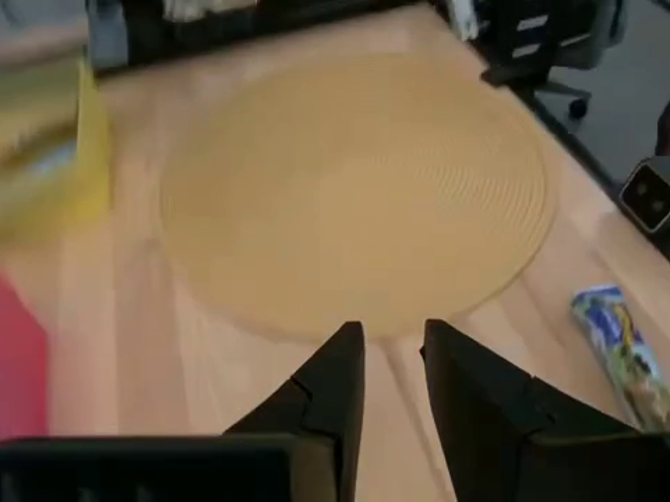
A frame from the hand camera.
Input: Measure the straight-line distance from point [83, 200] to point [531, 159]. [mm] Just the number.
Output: 409
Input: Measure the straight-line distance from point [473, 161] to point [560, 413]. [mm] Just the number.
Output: 383
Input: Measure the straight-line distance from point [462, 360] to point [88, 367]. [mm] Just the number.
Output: 318
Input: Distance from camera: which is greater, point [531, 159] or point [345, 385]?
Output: point [531, 159]
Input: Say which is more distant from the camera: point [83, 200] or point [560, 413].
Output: point [83, 200]
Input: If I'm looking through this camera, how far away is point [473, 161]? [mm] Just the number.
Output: 416
